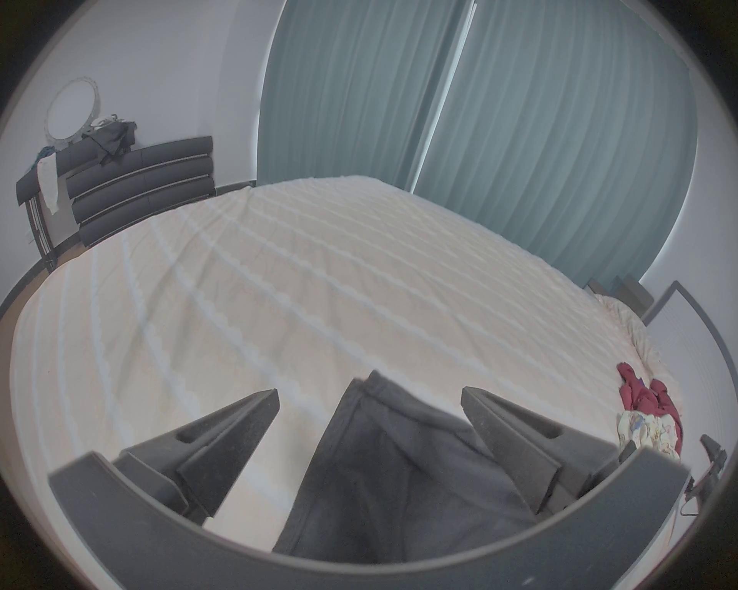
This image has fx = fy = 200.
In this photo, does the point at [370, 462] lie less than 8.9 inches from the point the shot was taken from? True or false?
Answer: true
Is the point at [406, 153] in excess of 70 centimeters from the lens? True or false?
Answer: true
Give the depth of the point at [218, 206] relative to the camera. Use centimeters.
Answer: 39.6 centimeters
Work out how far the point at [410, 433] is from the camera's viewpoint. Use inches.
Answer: 5.8 inches
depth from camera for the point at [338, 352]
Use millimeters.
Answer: 207 millimeters
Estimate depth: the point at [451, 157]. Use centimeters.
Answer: 100.2 centimeters
